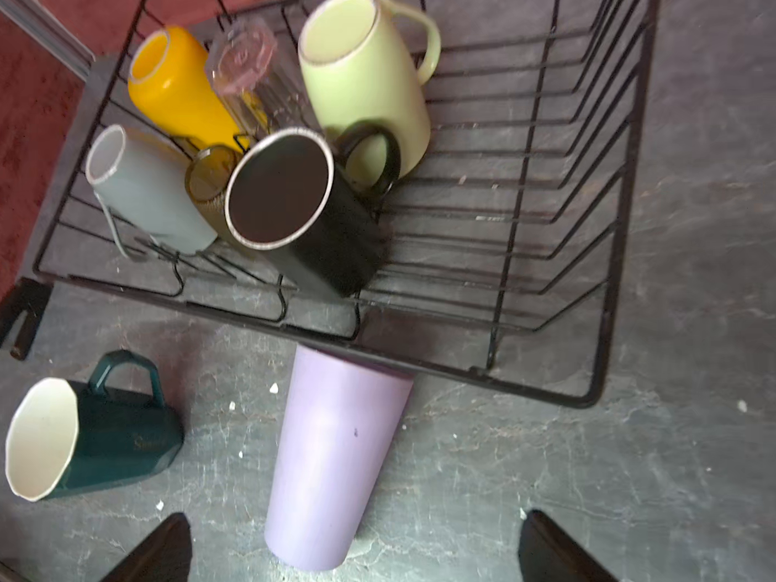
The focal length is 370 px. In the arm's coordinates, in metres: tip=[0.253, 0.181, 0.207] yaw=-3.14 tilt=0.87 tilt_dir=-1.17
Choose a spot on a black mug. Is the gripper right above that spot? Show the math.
Black mug: at (299, 215)
Where the gripper would land: (463, 486)
Error right in the picture ≈ -0.066 m
Error up in the picture ≈ 0.147 m
Picture right, in the arm's axes = (cos(yaw), sin(yaw)) = (cos(-3.14), sin(-3.14)) = (-1.000, -0.002)
Picture up, in the arm's axes = (-sin(yaw), cos(yaw)) = (0.002, -1.000)
Move = error right × picture right + error up × picture up = -0.066 × (-1.000, -0.002) + 0.147 × (0.002, -1.000) = (0.066, -0.147) m
New position = tip + move = (0.253, 0.181) + (0.066, -0.147) = (0.319, 0.034) m
Distance to move = √(0.066² + (-0.147)²) = 0.161 m
Lined up (within 0.02 m)? 0.161 ≥ 0.02, so no
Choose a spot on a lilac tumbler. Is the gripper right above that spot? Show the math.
Lilac tumbler: at (347, 398)
Where the gripper would land: (463, 486)
Error right in the picture ≈ -0.054 m
Error up in the picture ≈ 0.050 m
Picture right, in the arm's axes = (cos(yaw), sin(yaw)) = (cos(-3.14), sin(-3.14)) = (-1.000, -0.002)
Picture up, in the arm's axes = (-sin(yaw), cos(yaw)) = (0.002, -1.000)
Move = error right × picture right + error up × picture up = -0.054 × (-1.000, -0.002) + 0.050 × (0.002, -1.000) = (0.054, -0.050) m
New position = tip + move = (0.253, 0.181) + (0.054, -0.050) = (0.307, 0.131) m
Distance to move = √(0.054² + (-0.050)²) = 0.074 m
Lined up (within 0.02 m)? 0.074 ≥ 0.02, so no
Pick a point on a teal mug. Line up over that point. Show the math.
Teal mug: at (89, 435)
Where the gripper would land: (463, 486)
Error right in the picture ≈ -0.249 m
Error up in the picture ≈ 0.029 m
Picture right, in the arm's axes = (cos(yaw), sin(yaw)) = (cos(-3.14), sin(-3.14)) = (-1.000, -0.002)
Picture up, in the arm's axes = (-sin(yaw), cos(yaw)) = (0.002, -1.000)
Move = error right × picture right + error up × picture up = -0.249 × (-1.000, -0.002) + 0.029 × (0.002, -1.000) = (0.249, -0.029) m
New position = tip + move = (0.253, 0.181) + (0.249, -0.029) = (0.502, 0.152) m
Distance to move = √(0.249² + (-0.029)²) = 0.251 m
Lined up already (within 0.02 m)? 0.251 ≥ 0.02, so no
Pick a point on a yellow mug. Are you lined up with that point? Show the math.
Yellow mug: at (362, 77)
Where the gripper would land: (463, 486)
Error right in the picture ≈ -0.026 m
Error up in the picture ≈ 0.234 m
Picture right, in the arm's axes = (cos(yaw), sin(yaw)) = (cos(-3.14), sin(-3.14)) = (-1.000, -0.002)
Picture up, in the arm's axes = (-sin(yaw), cos(yaw)) = (0.002, -1.000)
Move = error right × picture right + error up × picture up = -0.026 × (-1.000, -0.002) + 0.234 × (0.002, -1.000) = (0.026, -0.234) m
New position = tip + move = (0.253, 0.181) + (0.026, -0.234) = (0.279, -0.053) m
Distance to move = √(0.026² + (-0.234)²) = 0.235 m
Lined up (within 0.02 m)? 0.235 ≥ 0.02, so no
